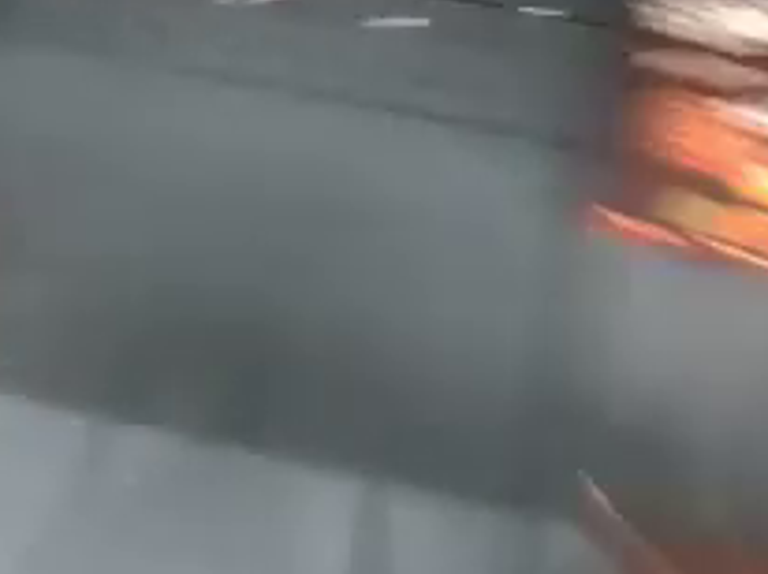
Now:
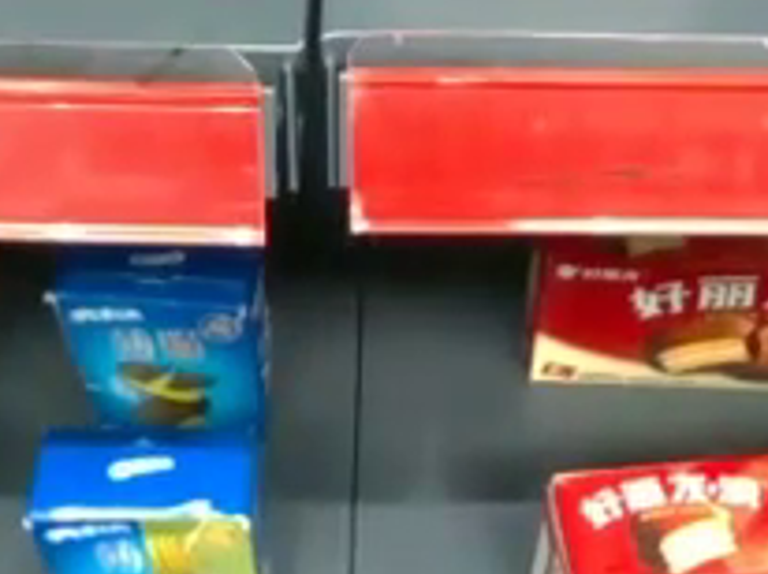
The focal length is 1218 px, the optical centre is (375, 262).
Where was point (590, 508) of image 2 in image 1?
out of view
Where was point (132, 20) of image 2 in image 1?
out of view
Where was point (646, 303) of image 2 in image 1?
out of view
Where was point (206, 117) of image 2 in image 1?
out of view
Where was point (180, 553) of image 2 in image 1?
out of view
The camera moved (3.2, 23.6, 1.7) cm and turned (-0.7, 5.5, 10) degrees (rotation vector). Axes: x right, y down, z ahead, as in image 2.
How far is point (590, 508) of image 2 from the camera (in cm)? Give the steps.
Match in image 1: out of view, so can't triangulate
Depth by eye ≈ 57.4 cm
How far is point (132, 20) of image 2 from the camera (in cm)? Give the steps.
Match in image 1: out of view, so can't triangulate
Depth by eye ≈ 32.3 cm
